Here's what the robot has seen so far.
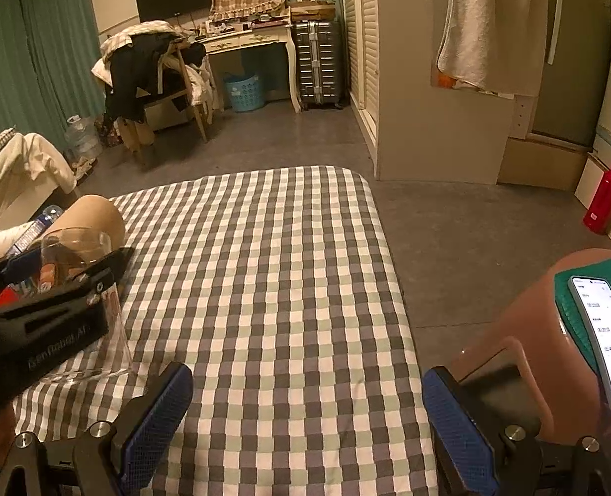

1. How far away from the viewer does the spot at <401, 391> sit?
6.4 in
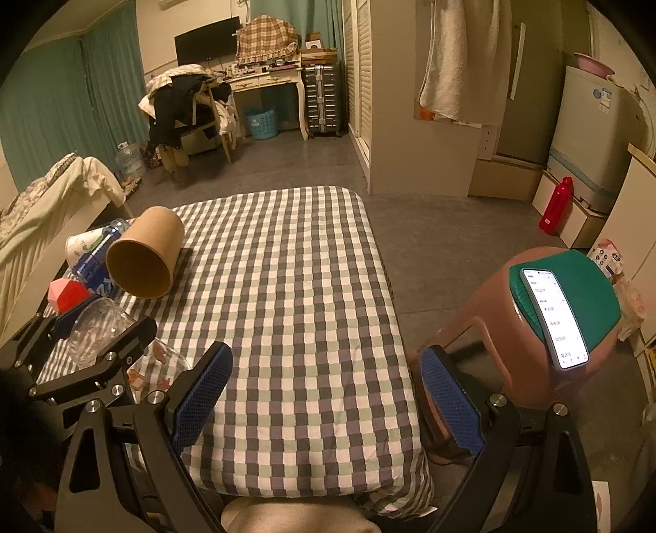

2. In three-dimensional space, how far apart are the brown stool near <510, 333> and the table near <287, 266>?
12.1 in
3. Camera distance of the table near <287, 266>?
10.7 in
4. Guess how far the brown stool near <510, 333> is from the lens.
10.8 in
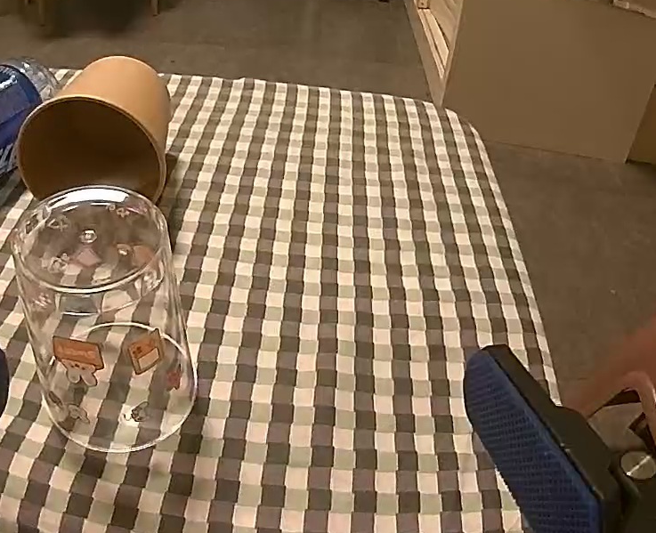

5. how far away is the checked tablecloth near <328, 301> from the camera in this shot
11.6 in
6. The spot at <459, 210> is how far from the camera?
14.3 in
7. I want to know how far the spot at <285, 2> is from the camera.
83.0 in
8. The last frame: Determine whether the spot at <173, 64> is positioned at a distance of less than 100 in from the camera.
Yes
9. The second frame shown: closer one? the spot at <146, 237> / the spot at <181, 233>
The spot at <146, 237>
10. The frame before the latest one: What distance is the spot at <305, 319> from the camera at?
8.9 in
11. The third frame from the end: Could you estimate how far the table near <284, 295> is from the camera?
9.0 in
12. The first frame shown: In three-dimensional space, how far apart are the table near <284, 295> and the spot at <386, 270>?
3.3 in
